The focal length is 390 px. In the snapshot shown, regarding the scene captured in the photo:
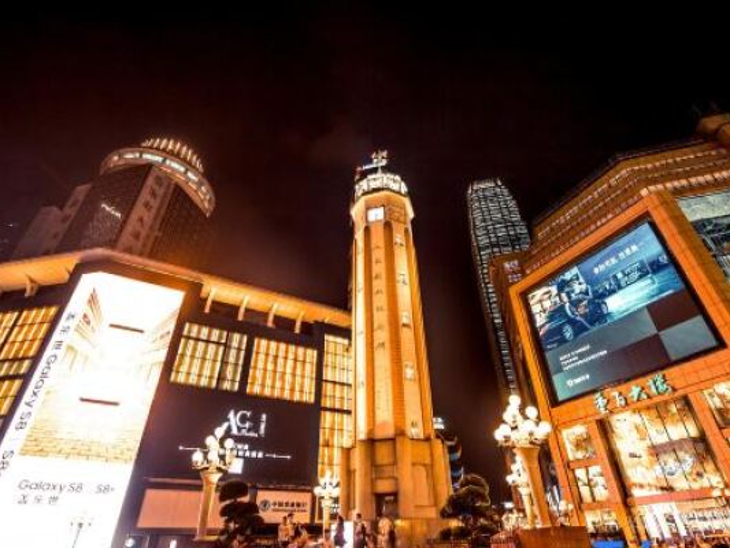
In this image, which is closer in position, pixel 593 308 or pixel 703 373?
pixel 703 373

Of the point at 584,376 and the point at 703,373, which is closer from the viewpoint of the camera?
the point at 703,373

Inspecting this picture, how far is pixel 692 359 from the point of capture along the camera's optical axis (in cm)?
2391

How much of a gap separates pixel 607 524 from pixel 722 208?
2440cm

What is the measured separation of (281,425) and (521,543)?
27017 millimetres

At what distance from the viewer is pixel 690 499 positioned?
2285 centimetres

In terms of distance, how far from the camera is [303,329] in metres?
45.1

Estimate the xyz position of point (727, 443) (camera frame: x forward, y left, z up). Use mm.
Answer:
(21810, -20752, -9673)

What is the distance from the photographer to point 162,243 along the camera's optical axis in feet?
183

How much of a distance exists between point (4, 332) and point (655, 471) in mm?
52652

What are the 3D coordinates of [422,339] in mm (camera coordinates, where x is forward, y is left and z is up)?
(32238, -4793, -5404)

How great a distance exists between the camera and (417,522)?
927 inches

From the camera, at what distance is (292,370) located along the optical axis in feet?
123

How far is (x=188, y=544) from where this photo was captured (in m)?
26.8

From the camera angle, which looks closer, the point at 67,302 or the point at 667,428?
the point at 667,428

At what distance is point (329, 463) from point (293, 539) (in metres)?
25.6

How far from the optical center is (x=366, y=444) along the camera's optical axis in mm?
26360

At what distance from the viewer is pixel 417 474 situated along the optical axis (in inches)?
1000

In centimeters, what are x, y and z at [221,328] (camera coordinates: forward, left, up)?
(3720, 1356, -513)

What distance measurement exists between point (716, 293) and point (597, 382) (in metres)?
9.67

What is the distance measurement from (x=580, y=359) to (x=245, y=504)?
27.2 meters
